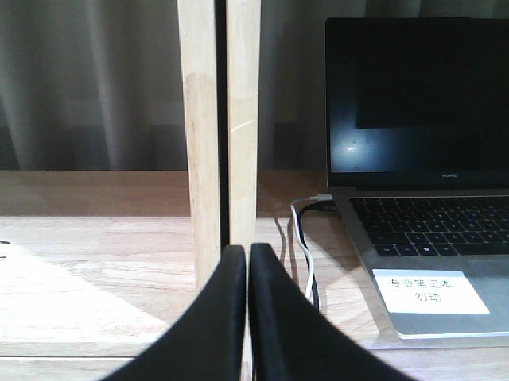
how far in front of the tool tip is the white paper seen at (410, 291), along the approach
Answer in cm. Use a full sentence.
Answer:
Only counting the approach direction, the white paper seen at (410, 291) is forward of the fingertip plane by 15.5 centimeters.
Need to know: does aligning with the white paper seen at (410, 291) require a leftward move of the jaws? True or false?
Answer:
False.
